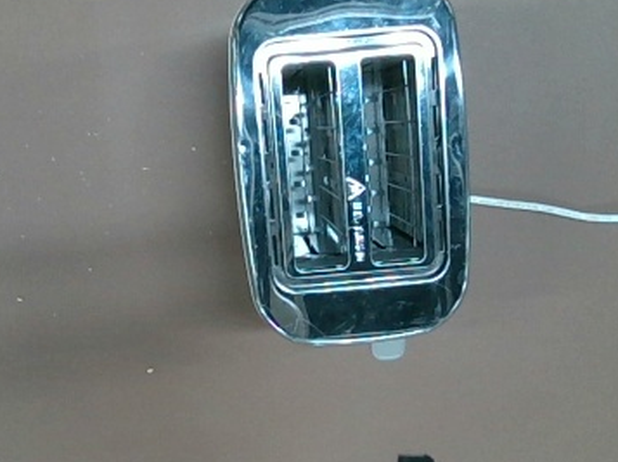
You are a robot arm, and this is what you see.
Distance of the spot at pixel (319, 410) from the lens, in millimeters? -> Approximately 655 mm.
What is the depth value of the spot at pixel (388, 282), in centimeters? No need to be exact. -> Estimated at 46 cm.
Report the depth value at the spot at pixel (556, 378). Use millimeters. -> It's about 672 mm away.
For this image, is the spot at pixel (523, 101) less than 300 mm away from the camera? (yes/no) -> No.
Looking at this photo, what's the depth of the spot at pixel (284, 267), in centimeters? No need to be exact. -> The depth is 45 cm.
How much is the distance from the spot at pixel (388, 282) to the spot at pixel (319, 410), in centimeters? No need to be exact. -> I get 24 cm.
